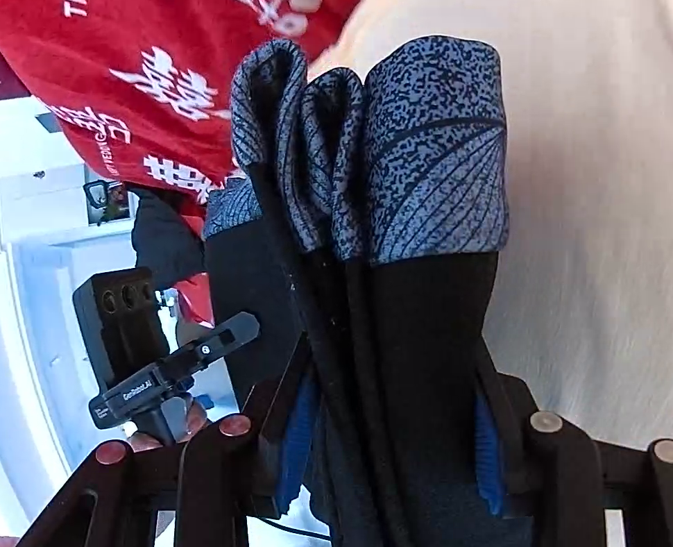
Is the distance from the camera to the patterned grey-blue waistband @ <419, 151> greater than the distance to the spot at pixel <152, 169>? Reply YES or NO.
NO
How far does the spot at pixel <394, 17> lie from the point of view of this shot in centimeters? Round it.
29
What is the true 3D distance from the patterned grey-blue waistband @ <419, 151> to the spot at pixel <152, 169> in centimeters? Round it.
141
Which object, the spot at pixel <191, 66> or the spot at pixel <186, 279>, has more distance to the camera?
spot at pixel <186, 279>
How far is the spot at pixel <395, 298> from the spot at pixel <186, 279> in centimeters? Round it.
176
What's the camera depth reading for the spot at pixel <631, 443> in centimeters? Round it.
13
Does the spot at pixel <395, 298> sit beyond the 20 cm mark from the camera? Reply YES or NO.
NO
